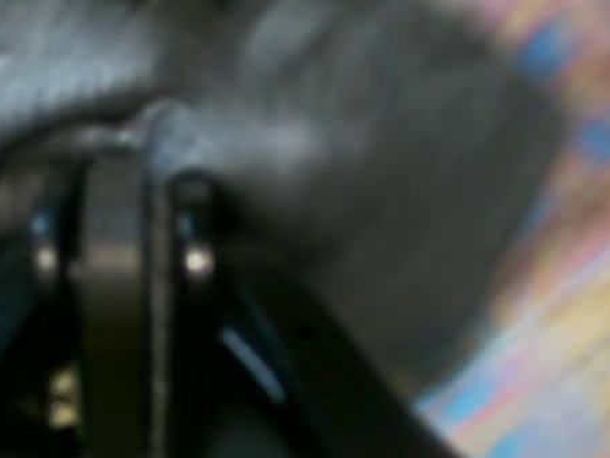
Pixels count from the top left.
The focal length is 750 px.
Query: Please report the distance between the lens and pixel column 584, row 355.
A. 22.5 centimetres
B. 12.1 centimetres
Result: A.
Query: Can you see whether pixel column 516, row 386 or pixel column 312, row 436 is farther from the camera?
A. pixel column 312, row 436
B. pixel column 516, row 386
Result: B.
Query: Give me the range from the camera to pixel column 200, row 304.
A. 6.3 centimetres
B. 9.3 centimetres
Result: B.
